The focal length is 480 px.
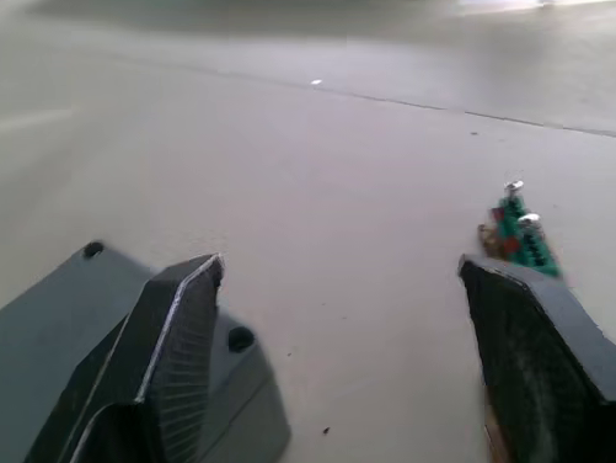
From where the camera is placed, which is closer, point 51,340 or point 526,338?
point 526,338

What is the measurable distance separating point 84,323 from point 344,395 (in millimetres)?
87

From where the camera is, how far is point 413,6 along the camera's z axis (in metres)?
0.397

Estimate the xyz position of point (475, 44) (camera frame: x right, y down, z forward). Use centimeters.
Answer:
(11.5, -12.7, 33.1)

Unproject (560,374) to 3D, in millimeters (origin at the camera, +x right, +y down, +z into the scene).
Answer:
(35, 20, 65)

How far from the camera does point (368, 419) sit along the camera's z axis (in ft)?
0.510

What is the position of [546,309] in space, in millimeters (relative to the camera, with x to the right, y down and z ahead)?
(36, 12, 71)

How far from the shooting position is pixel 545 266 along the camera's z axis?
0.170m

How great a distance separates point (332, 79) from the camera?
33.4cm

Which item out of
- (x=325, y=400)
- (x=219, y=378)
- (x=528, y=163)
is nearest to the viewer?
(x=219, y=378)

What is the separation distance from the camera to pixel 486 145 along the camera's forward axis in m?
0.249

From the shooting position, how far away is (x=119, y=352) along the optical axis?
2.63 inches

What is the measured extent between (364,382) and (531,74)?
0.226 metres

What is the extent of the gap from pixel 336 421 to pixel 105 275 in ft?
0.289

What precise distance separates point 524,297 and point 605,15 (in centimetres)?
34.1

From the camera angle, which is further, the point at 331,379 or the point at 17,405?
the point at 331,379

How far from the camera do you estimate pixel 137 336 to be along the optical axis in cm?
6.9

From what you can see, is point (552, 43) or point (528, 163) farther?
point (552, 43)

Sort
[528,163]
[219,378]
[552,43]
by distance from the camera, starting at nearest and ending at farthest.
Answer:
[219,378] → [528,163] → [552,43]

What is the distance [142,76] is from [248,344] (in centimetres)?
34.0

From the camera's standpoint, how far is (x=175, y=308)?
0.074m

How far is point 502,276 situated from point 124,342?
0.063 meters

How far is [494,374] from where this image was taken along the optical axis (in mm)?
85
